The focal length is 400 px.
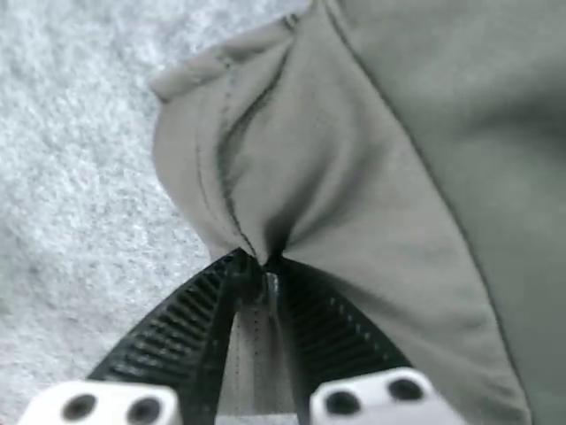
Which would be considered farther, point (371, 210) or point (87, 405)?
point (371, 210)

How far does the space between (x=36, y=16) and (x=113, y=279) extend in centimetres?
8.5

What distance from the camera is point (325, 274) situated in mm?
120

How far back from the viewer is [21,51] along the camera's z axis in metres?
0.111

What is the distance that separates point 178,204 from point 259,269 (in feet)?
0.102

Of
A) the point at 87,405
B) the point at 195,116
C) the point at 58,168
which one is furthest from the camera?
the point at 58,168

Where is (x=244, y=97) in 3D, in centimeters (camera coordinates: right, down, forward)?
(-0.8, -2.6, 9.7)

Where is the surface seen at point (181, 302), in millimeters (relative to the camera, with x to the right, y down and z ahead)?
(-24, 24, 102)

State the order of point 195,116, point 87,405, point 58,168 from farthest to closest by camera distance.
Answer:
point 58,168, point 195,116, point 87,405

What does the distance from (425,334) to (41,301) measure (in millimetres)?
144

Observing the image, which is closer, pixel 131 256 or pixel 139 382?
pixel 139 382

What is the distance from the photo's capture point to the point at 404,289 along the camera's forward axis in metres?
0.116

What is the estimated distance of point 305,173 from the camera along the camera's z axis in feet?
0.341

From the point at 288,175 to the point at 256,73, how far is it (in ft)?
0.088

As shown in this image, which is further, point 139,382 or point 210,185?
point 210,185

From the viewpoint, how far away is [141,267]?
0.138m

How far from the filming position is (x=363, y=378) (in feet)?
0.257

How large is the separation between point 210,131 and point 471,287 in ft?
0.272

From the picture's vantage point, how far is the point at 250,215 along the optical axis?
0.370 feet

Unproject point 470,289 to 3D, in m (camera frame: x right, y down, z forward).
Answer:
(0.053, 0.023, 0.113)

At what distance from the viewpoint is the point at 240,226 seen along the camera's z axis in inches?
4.51

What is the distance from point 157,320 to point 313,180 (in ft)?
0.169

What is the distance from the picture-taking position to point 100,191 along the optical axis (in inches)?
5.00
